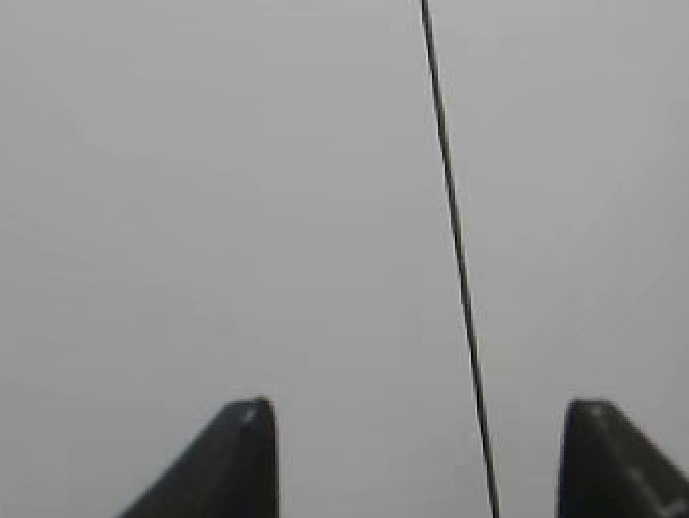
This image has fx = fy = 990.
Relative to the camera, the spot at 150,15 sits at a depth of 44.7 cm.
Along the camera's viewing axis, the spot at 53,237 is 45.8 cm out.
The spot at 57,409 lies at roughly 47.6 cm from the camera.
